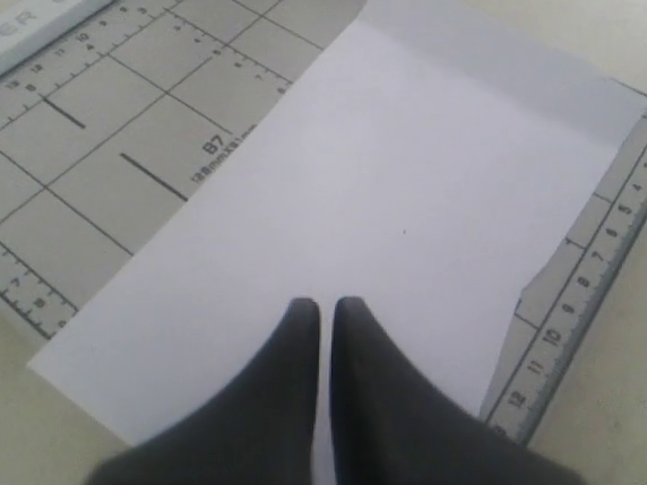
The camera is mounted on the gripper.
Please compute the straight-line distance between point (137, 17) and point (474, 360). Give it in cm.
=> Roughly 17.0cm.
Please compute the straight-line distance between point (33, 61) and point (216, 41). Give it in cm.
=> Roughly 6.4cm.
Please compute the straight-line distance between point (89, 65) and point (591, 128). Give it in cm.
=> Roughly 17.3cm.
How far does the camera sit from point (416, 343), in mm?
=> Roughly 143mm.
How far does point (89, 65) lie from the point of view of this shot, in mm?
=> Roughly 192mm.
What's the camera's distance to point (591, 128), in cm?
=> Roughly 17.7cm.
